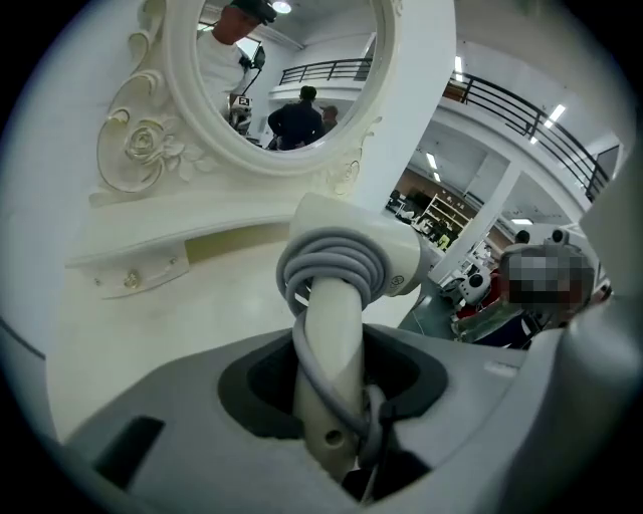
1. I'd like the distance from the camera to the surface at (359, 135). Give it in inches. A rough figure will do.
15
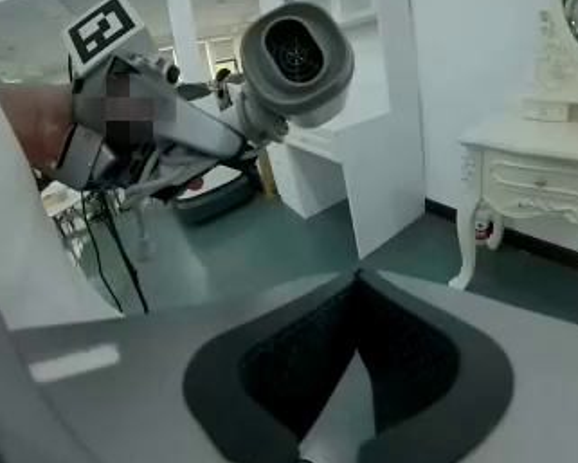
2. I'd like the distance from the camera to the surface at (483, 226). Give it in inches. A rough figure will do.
51
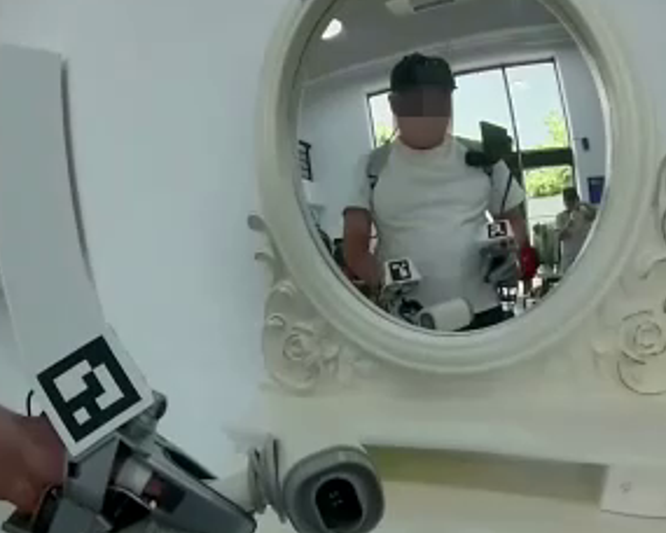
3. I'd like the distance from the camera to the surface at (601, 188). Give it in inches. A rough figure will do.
16
